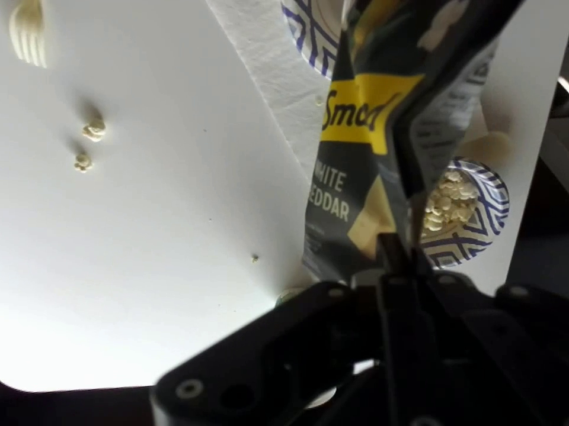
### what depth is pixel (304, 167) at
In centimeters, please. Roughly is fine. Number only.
44

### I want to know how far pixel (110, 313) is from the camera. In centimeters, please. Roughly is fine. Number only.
61

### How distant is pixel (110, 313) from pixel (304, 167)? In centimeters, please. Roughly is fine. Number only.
36

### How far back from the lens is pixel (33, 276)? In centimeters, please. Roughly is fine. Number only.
57

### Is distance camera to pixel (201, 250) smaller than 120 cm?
yep

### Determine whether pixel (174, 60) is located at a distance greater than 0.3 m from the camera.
yep

